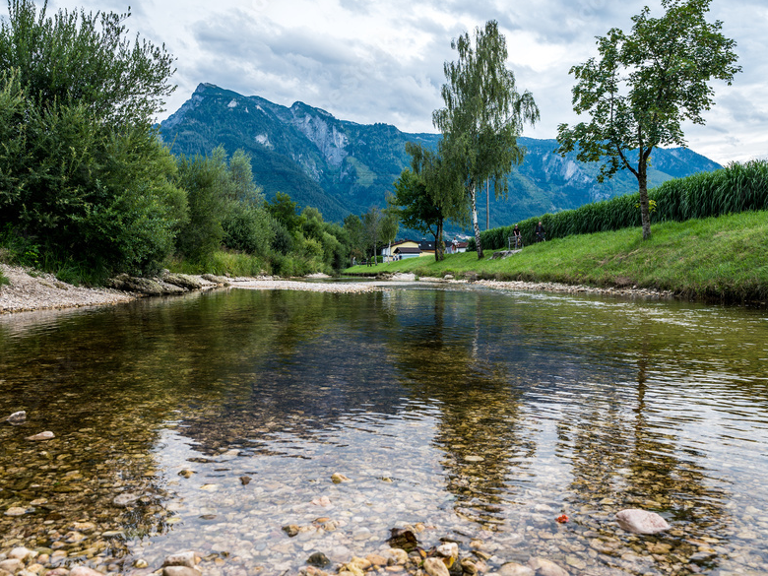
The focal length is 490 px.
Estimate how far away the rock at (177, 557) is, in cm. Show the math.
Opposite edges: (164, 558), (196, 559)
True size ≈ 12.8 cm
Size in pixels = sqrt((196 - 164)^2 + (559 - 558)^2) = 32 px
Distance = focal length * true size / size in pixels = 490 * 12.8 / 32 = 196.0 cm
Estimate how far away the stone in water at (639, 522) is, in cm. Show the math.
Opposite edges: (616, 518), (669, 524)
True size ≈ 24.7 cm
Size in pixels = sqrt((669 - 616)^2 + (524 - 518)^2) = 53 px
Distance = focal length * true size / size in pixels = 490 * 24.7 / 53 = 228.4 cm
